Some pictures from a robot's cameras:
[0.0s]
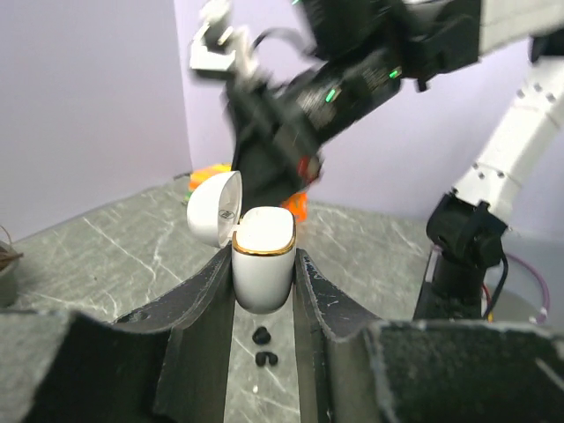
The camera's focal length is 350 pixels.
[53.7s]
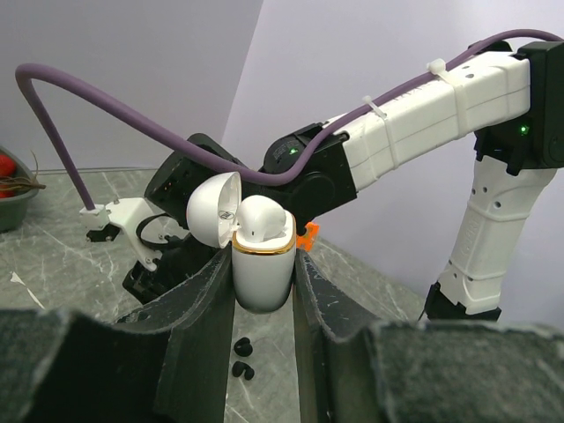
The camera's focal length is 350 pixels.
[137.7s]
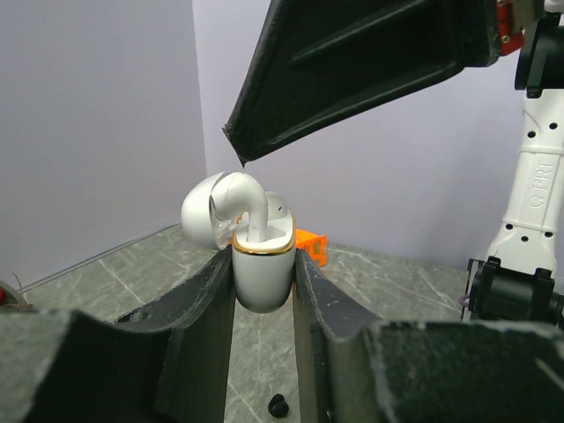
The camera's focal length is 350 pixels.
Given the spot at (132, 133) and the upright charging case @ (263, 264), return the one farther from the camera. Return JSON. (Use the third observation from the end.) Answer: {"result": "spot at (132, 133)"}
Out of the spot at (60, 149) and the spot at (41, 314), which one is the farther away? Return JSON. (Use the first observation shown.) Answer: {"result": "spot at (60, 149)"}
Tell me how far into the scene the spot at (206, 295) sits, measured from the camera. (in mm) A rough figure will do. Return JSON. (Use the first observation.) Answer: {"result_mm": 92}
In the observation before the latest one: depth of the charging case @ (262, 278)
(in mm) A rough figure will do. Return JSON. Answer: {"result_mm": 116}
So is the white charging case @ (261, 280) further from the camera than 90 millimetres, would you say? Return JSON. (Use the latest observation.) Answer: {"result": true}
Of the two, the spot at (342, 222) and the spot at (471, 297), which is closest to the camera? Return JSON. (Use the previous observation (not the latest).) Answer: {"result": "spot at (471, 297)"}
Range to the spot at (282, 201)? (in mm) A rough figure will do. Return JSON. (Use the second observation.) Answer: {"result_mm": 276}
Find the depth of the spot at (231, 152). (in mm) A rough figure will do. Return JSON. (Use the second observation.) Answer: {"result_mm": 1046}
